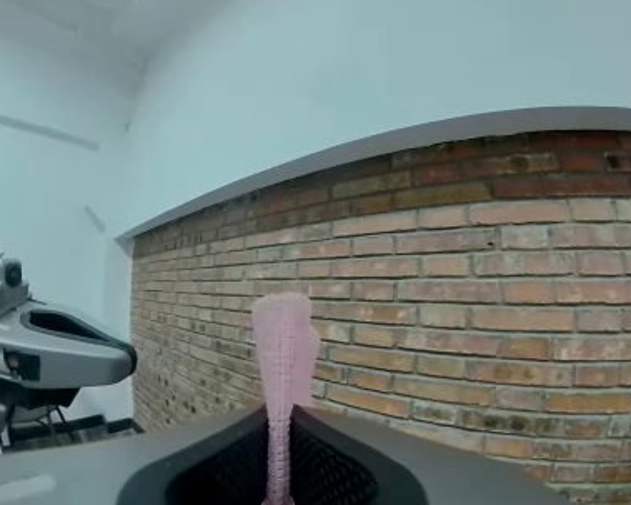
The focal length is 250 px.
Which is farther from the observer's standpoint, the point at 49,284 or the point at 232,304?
the point at 49,284

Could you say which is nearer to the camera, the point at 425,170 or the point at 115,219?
the point at 425,170

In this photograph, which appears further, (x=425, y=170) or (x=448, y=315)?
(x=425, y=170)

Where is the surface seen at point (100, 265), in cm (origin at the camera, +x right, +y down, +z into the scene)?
(-150.6, 5.3, 139.9)

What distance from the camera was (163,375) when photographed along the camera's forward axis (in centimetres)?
113.6

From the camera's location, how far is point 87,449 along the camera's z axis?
0.039 meters

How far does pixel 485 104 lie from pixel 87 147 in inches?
90.14

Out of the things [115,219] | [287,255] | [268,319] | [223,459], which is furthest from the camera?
[115,219]

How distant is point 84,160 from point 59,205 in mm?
391

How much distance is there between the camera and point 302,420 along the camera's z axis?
0.083 meters

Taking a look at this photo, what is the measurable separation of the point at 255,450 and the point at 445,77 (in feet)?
2.305

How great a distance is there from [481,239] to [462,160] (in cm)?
20.3

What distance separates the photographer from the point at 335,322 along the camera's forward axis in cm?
69.3

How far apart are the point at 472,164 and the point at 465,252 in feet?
0.723

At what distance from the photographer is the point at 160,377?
1155 millimetres

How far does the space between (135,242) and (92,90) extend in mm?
1379

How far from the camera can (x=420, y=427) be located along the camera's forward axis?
51.9cm

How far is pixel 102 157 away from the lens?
147.7cm

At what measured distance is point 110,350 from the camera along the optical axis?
0.419ft

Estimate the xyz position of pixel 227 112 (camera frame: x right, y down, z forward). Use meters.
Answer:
(-0.328, -0.555, 0.893)

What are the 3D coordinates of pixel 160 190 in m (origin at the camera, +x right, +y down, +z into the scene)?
(-0.752, -0.324, 1.097)

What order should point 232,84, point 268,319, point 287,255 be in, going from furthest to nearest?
point 232,84 > point 287,255 > point 268,319

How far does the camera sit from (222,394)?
2.881 feet
